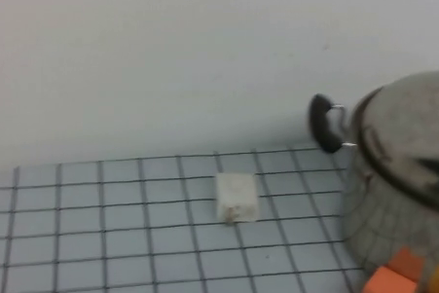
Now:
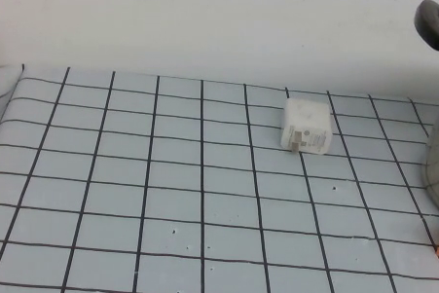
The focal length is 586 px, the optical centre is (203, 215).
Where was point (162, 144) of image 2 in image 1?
[113, 238]
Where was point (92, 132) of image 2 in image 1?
[50, 238]
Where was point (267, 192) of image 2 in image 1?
[211, 272]
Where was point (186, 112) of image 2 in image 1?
[130, 198]
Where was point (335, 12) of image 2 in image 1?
[248, 87]
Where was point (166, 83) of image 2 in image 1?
[108, 168]
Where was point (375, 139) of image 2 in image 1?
[298, 195]
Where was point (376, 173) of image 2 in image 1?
[302, 233]
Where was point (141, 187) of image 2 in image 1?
[101, 289]
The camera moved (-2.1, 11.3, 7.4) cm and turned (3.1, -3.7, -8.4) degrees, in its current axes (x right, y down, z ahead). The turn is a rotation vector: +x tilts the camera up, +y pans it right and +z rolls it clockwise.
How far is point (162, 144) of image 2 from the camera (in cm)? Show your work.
Match in image 1: (113, 238)
Lens distortion: small
With the camera's turn undone = (113, 238) rotated by (-3.1, 3.7, 8.4) degrees = (146, 259)
Parallax in y = 259 - 144 = 115 px
Pixels from centre = 259 - 215 = 44 px
Depth = (focal length · move down - pixels from centre · move ahead) / parallax = (586 · 11.3 - 44 · 7.4) / 115 = (6621.8 - 325.6) / 115 = 6296.2 / 115 = 54.7 cm
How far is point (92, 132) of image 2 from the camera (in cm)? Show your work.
Match in image 1: (50, 238)
Lens distortion: small
With the camera's turn undone = (50, 238) rotated by (-3.1, 3.7, 8.4) degrees = (85, 250)
Parallax in y = 250 - 132 = 118 px
Pixels from centre = 250 - 215 = 35 px
Depth = (focal length · move down - pixels from centre · move ahead) / parallax = (586 · 11.3 - 35 · 7.4) / 118 = (6621.8 - 259) / 118 = 6362.8 / 118 = 53.9 cm
